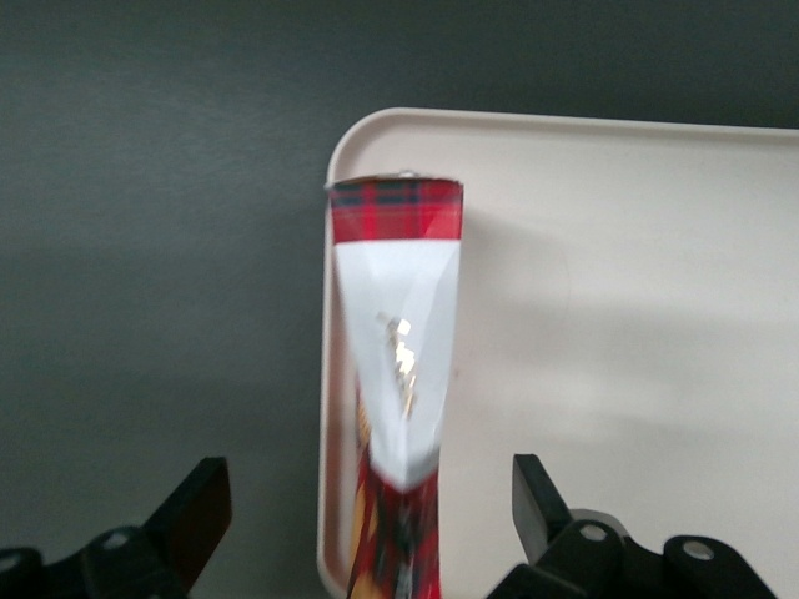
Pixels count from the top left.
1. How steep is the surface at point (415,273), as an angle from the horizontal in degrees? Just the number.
7
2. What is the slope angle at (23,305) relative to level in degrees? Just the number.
0
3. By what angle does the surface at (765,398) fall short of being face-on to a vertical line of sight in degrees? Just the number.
0
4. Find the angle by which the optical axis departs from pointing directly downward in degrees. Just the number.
8
